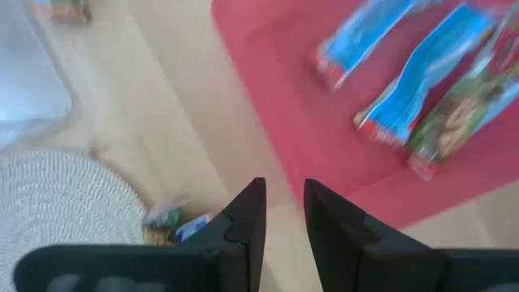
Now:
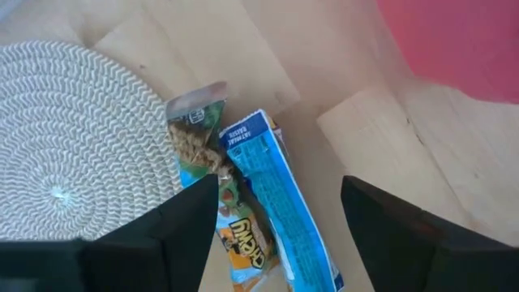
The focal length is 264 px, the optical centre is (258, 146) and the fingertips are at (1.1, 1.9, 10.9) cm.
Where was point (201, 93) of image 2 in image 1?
[168, 204]
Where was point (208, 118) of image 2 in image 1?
[170, 219]
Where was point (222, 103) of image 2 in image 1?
[181, 209]
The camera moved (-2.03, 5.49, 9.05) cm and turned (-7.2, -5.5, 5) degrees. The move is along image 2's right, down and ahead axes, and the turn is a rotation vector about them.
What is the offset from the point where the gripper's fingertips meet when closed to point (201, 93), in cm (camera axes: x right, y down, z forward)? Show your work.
In image 1: (168, 204)
Lens distortion: small
With the camera's turn undone = (168, 204) rotated by (7.2, 5.5, -5) degrees = (201, 175)
Disparity in y = 175 − 93 = 82 px
Pixels from centre = 175 − 146 = 29 px
Depth = (focal length × move down − pixels from centre × move ahead) ÷ disparity = (264 × 5.49 − 29 × 9.05) ÷ 82 = (1449.36 − 262.45) ÷ 82 = 1186.91 ÷ 82 = 14.5 cm
Right of the camera = (x − centre x) × depth ÷ focal length = (201 − 258) × 14.5 ÷ 264 = -3.1 cm
Down from the camera = (y − centre y) × depth ÷ focal length = (93 − 146) × 14.5 ÷ 264 = -2.9 cm
From the fingertips = (right, down, depth) − fingertips = (-3.1, -2.9, 14.5) − (1.1, 1.9, 10.9) = (-4.2, -4.8, 3.6) cm
Between the fingers? no
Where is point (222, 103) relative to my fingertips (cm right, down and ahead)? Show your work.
In image 1: (181, 209)
Lens distortion: small
With the camera's turn undone = (181, 209) rotated by (7.2, 5.5, -5) degrees = (213, 179)
Disparity in y = 179 − 103 = 76 px
Pixels from centre = 179 − 146 = 33 px
Depth = (focal length × move down − pixels from centre × move ahead) ÷ disparity = (264 × 5.49 − 33 × 9.05) ÷ 76 = (1449.36 − 298.65) ÷ 76 = 1150.71 ÷ 76 = 15.1 cm
Right of the camera = (x − centre x) × depth ÷ focal length = (222 − 258) × 15.1 ÷ 264 = -2.1 cm
Down from the camera = (y − centre y) × depth ÷ focal length = (103 − 146) × 15.1 ÷ 264 = -2.5 cm
From the fingertips = (right, down, depth) − fingertips = (-2.1, -2.5, 15.1) − (1.1, 1.9, 10.9) = (-3.2, -4.4, 4.2) cm
Between the fingers? no
